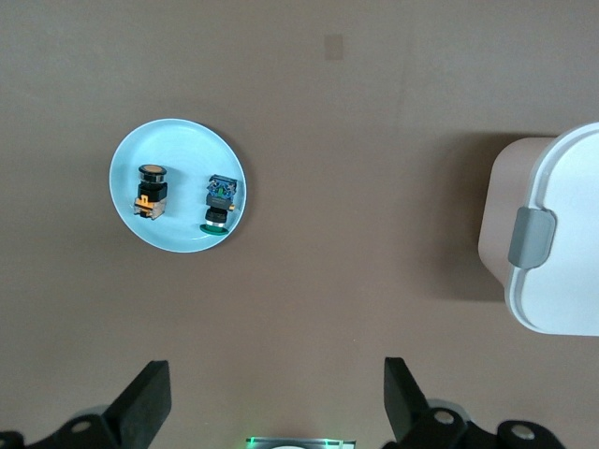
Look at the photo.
Hey, is the orange switch at column 151, row 192 within 90 cm of your fingertips right now? (Y/N)

Y

Hey, is the light blue plate at column 176, row 146 within 88 cm of your fingertips right now? (Y/N)

Y

Hey, is the white box at column 562, row 238 within 70 cm of your fingertips right now? (Y/N)

Y

Hey, is the blue-and-black switch at column 217, row 200 within 67 cm of your fingertips right now? (Y/N)

Y

